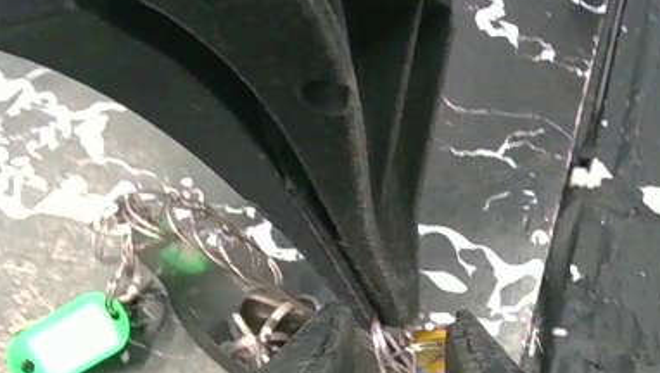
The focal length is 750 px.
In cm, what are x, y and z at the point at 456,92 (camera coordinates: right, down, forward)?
(5.6, -4.1, 32.3)

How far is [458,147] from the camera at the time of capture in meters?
0.310

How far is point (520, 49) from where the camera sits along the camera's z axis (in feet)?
1.092

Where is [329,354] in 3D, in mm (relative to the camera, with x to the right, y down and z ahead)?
(0, 25, 111)

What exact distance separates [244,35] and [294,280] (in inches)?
6.97

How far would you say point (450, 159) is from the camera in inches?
12.12

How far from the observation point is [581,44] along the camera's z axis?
33.4cm

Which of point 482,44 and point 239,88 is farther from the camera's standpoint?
point 482,44

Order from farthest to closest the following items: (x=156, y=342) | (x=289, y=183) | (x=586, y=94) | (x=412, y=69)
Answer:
(x=586, y=94) > (x=156, y=342) > (x=412, y=69) > (x=289, y=183)

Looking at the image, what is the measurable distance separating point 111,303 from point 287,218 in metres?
0.143

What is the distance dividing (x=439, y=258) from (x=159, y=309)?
0.351 feet

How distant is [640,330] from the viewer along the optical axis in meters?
0.275

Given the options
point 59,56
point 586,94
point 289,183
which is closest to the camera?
point 59,56

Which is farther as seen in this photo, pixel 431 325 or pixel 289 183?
pixel 431 325

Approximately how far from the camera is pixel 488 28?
33.8 centimetres

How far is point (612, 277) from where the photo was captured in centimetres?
28.5

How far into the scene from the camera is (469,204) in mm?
298

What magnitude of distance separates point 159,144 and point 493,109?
0.458ft

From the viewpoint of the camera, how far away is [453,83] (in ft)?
1.065

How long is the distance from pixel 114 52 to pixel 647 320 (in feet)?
0.770

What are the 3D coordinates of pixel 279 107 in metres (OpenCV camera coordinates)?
(-0.008, -0.013, 0.131)

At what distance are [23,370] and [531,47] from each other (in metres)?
0.244

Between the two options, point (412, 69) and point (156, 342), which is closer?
point (412, 69)
